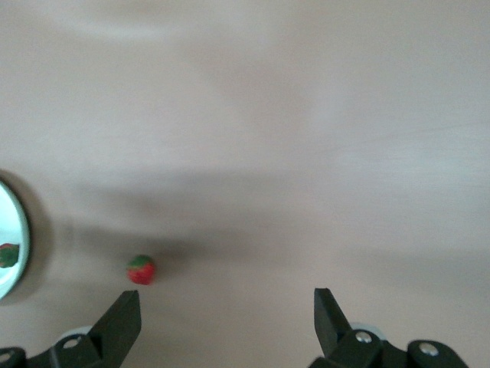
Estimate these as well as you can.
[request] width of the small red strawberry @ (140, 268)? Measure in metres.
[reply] Probably around 0.032 metres.
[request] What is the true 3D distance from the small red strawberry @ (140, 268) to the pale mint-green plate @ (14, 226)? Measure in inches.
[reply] It comes to 7.8 inches.
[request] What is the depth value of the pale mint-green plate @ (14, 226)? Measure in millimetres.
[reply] It's about 400 millimetres away.
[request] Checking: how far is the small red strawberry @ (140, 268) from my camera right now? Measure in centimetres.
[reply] That's 35.8 centimetres.
